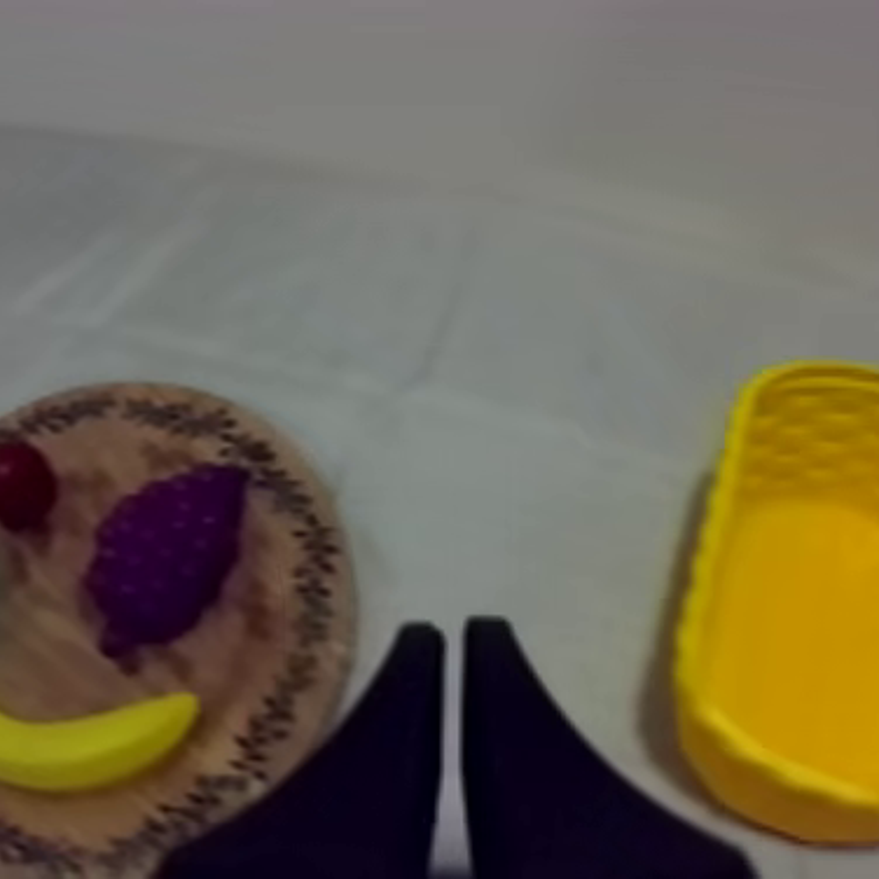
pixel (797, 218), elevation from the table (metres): 0.04
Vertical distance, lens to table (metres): 0.42
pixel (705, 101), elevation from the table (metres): 0.11
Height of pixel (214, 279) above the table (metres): 0.00
